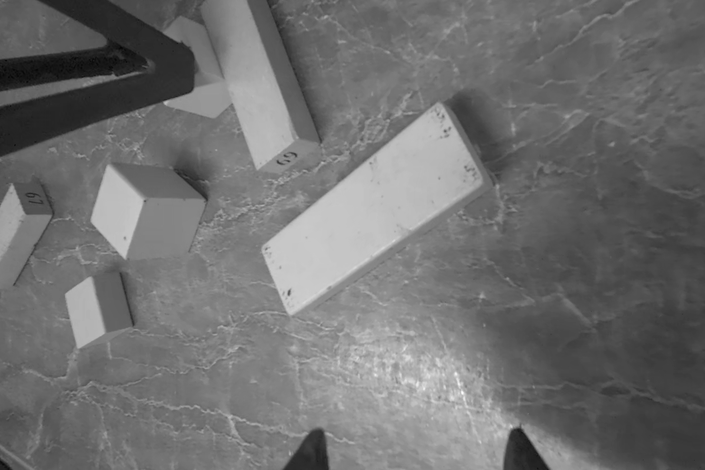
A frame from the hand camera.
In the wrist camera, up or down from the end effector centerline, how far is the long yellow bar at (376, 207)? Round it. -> 0.03 m up
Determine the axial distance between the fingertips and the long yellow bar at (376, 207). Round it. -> 0.06 m
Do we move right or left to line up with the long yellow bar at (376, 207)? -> left
